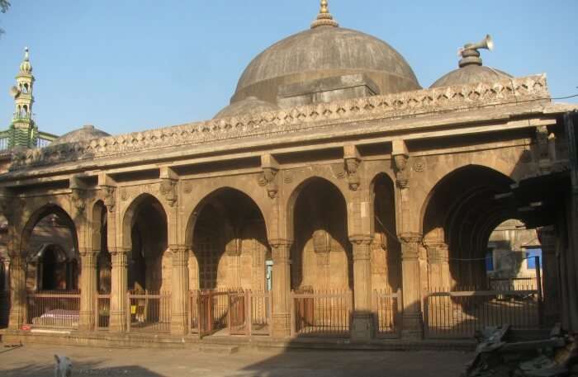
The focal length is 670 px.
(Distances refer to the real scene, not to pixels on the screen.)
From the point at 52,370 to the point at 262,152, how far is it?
5.96 metres

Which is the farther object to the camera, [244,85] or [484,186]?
[244,85]

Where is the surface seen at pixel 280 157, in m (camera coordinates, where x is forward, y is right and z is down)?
(14.57, -0.19, -0.66)

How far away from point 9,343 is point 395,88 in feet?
41.6

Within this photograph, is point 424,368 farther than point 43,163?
No

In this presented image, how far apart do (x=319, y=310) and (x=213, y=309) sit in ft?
8.83

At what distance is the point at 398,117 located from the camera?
13.8 metres

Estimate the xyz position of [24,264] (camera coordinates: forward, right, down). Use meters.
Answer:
(18.31, -7.18, 2.06)

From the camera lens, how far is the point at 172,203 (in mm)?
15867

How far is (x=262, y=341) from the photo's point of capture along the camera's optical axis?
552 inches

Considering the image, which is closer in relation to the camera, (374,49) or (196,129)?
(196,129)

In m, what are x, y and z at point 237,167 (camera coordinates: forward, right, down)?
(15.21, -1.16, -0.48)

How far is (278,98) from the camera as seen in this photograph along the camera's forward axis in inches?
717

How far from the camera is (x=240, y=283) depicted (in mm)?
17984

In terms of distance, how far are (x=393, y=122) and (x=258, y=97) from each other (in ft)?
26.1

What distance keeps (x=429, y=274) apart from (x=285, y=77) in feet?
25.3

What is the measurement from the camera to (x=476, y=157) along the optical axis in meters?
12.9

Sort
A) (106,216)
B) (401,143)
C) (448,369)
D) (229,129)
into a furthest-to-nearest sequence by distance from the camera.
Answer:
(106,216) > (229,129) > (401,143) > (448,369)

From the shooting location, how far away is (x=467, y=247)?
62.2 ft

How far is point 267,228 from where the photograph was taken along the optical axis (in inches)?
578

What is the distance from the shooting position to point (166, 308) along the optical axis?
18266mm

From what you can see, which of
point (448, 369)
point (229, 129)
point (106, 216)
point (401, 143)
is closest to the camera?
point (448, 369)

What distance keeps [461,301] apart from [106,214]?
9.58m
